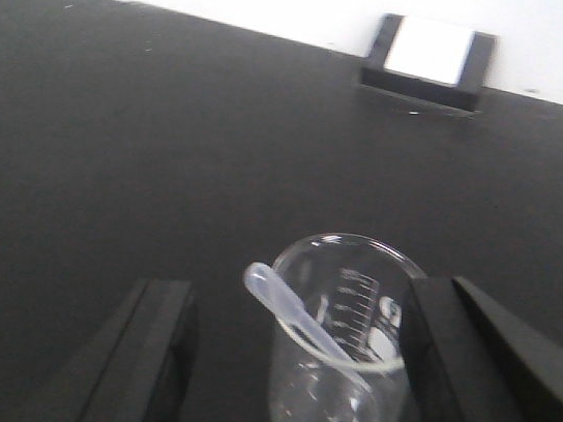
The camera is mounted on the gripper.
| point-to-point distance point x=128, y=210–point x=71, y=121 (inches) | 6.8 |
| range to point x=407, y=168 (inches) | 18.8 |
| depth reading for point x=460, y=244 (inches) | 15.4 |
